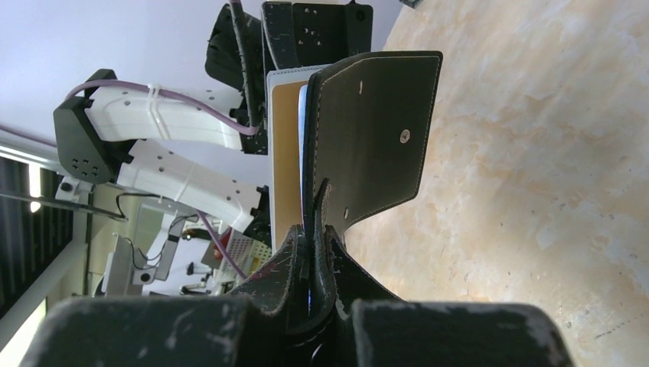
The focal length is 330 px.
> Which object, the spot at pixel x=217, y=273 or the spot at pixel x=212, y=141, has more distance to the camera?
the spot at pixel x=217, y=273
> Farther one, the spot at pixel x=220, y=168 or the spot at pixel x=562, y=121?
the spot at pixel x=220, y=168
> Estimate depth: the spot at pixel x=74, y=138.
38.6 centimetres
> Which one's nearer, the spot at pixel x=443, y=170 or the spot at pixel x=481, y=256?
the spot at pixel x=481, y=256
> Estimate how far the spot at pixel x=443, y=170 lies from the spot at pixel x=74, y=138 in the physical scene.
41.9 centimetres
